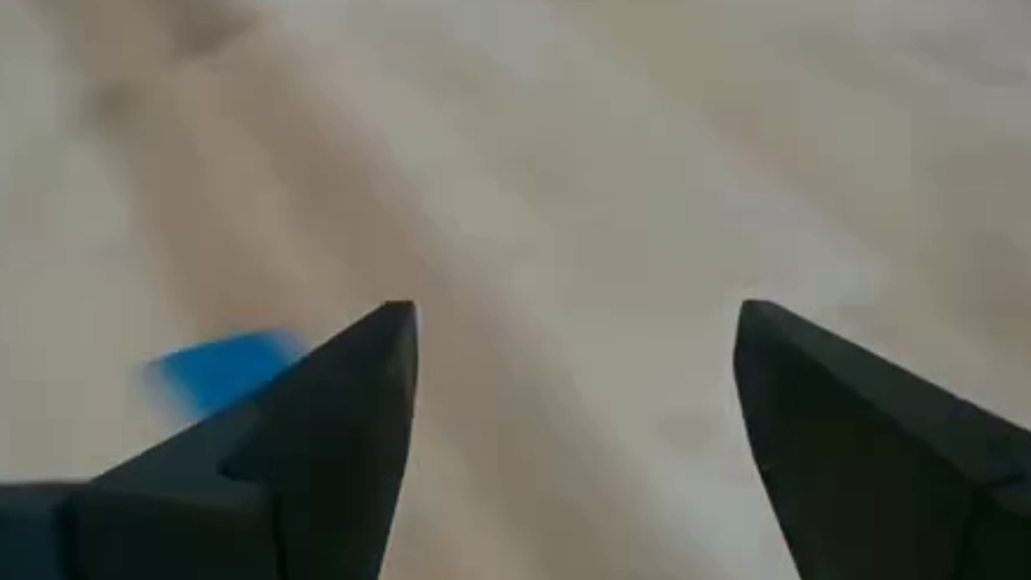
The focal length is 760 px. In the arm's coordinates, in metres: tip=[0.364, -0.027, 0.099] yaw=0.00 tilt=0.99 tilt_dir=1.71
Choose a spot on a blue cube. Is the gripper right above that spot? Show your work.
Blue cube: pixel (224, 369)
Where the gripper would land: (633, 512)
Gap right in the picture ≈ -0.120 m
Gap up in the picture ≈ 0.045 m
Picture right, in the arm's axes = (cos(yaw), sin(yaw)) = (cos(0.00), sin(0.00)) = (1.000, 0.000)
Picture up, in the arm's axes = (-sin(yaw), cos(yaw)) = (0.000, 1.000)
Move = gap right × picture right + gap up × picture up = -0.120 × (1.000, 0.000) + 0.045 × (0.000, 1.000) = (-0.120, 0.045) m
New position = tip + move = (0.364, -0.027) + (-0.120, 0.045) = (0.244, 0.018) m
Length of the move = √((-0.120)² + 0.045²) = 0.128 m
Lined up (within 0.02 m)? 0.128 ≥ 0.02, so no
